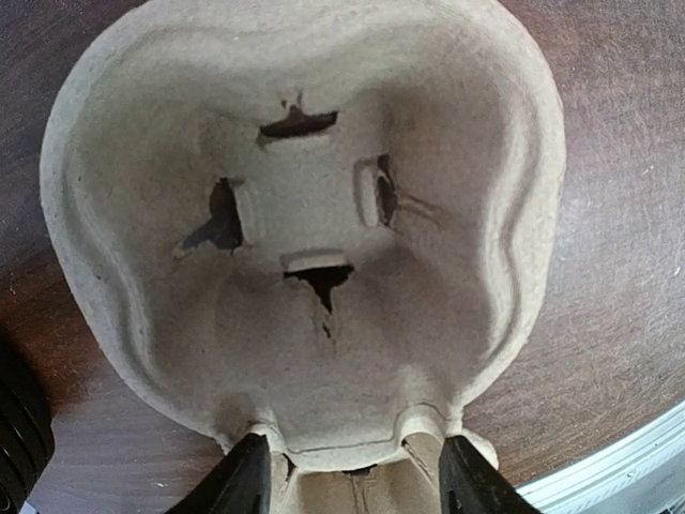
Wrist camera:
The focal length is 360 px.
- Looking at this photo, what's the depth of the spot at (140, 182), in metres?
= 0.069
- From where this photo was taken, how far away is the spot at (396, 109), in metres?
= 0.087
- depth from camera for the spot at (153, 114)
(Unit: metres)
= 0.062
